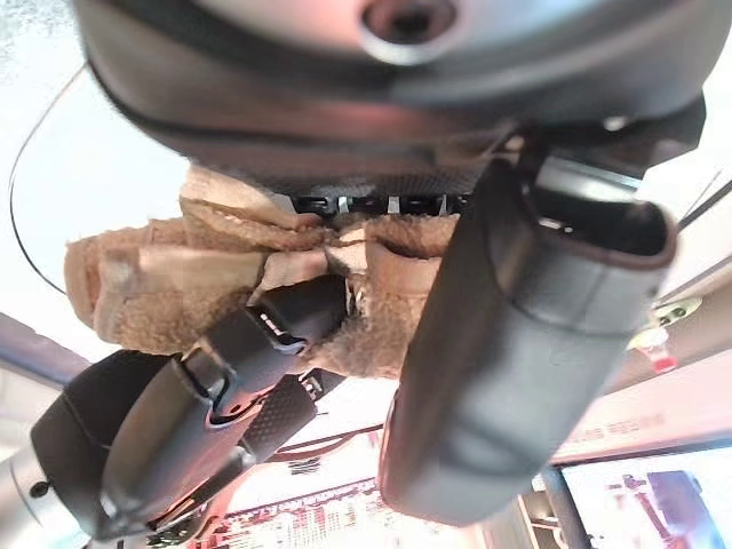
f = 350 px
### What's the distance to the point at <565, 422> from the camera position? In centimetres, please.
About 6.8 cm.

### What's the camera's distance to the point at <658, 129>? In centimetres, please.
About 5.3 cm.

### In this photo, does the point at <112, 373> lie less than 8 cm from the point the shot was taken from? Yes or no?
No.

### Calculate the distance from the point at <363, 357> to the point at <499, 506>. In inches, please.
About 2.0 in.

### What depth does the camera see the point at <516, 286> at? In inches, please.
About 2.2 in.

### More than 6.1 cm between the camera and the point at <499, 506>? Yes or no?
Yes.

